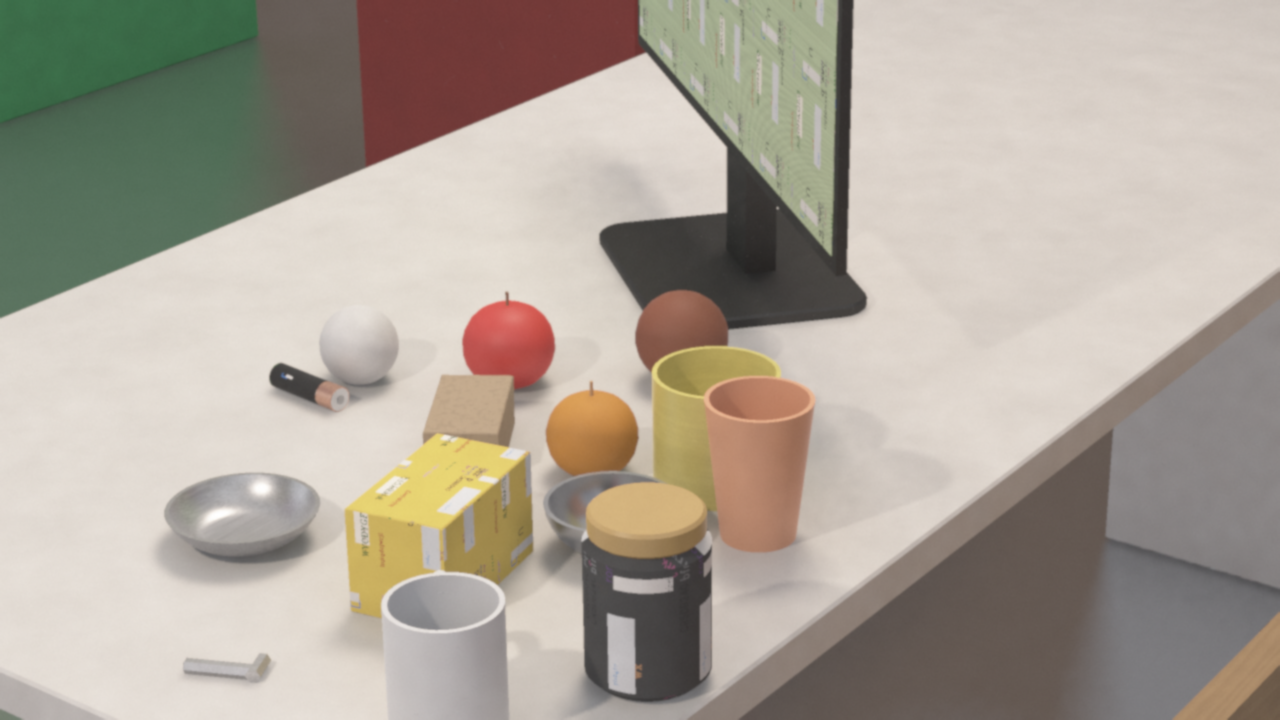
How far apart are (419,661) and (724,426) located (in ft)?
0.93

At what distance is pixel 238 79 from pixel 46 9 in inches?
14.51

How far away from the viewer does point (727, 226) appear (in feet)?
6.57

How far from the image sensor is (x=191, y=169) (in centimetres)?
406.5

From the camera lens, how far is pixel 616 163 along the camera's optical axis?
7.327 ft

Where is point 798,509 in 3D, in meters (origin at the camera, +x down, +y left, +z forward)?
(0.093, -0.099, 1.571)

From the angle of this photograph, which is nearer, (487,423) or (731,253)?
(487,423)

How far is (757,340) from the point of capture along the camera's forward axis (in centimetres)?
187.0

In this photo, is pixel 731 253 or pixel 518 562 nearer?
pixel 518 562

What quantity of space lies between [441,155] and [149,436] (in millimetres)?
600

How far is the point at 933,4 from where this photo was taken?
105.82 inches

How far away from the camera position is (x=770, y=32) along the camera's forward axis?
178.8 centimetres

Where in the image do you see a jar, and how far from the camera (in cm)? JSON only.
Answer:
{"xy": [647, 592], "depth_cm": 137.3}

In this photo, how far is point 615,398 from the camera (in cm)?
165.2

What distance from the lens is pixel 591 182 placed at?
2.19 metres

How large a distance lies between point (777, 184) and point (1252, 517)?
1.14m

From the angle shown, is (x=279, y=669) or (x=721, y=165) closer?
(x=279, y=669)

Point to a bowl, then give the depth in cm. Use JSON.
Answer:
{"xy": [242, 513], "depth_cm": 161.3}

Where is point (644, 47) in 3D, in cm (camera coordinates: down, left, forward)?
(-26.9, -0.4, 217.5)
